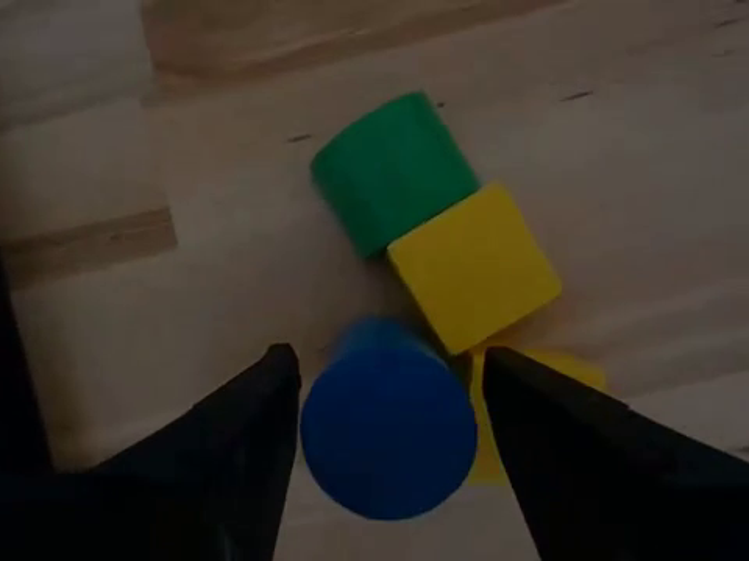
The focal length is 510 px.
For the blue cylinder, the width is 3 cm.
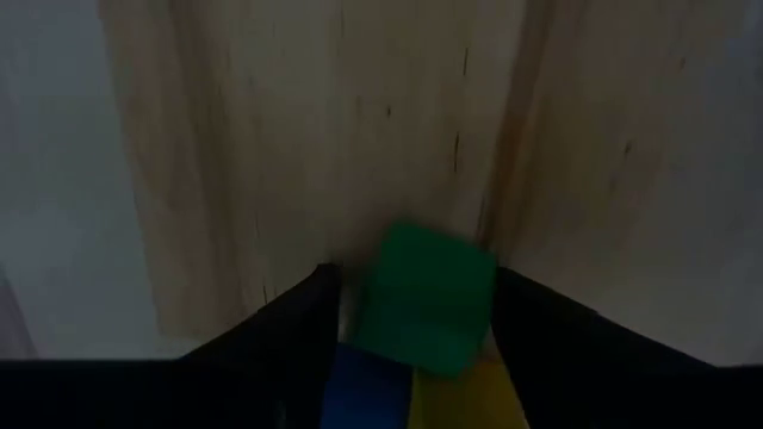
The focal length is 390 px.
For the green block, the width is 3 cm.
